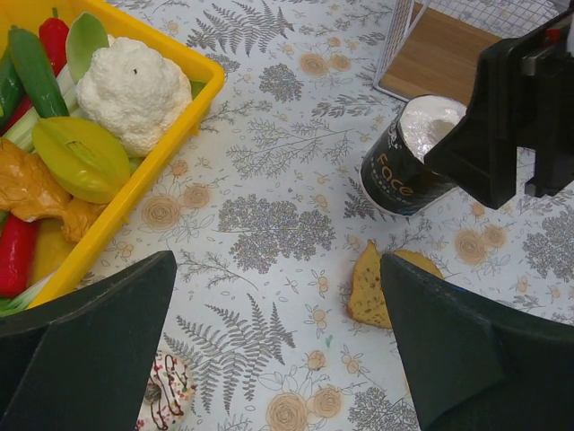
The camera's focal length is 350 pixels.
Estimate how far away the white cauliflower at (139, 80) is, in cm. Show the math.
Real span ~ 8.9 cm
Edges: (102, 126), (160, 55)
Span in the image = sqrt((160 - 102)**2 + (126 - 55)**2) = 92 px
Distance = focal length * real span / span in the image = 350 * 8.9 / 92 = 33.9 cm
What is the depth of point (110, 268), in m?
0.34
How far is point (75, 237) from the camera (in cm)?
31.8
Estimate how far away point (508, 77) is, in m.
0.18
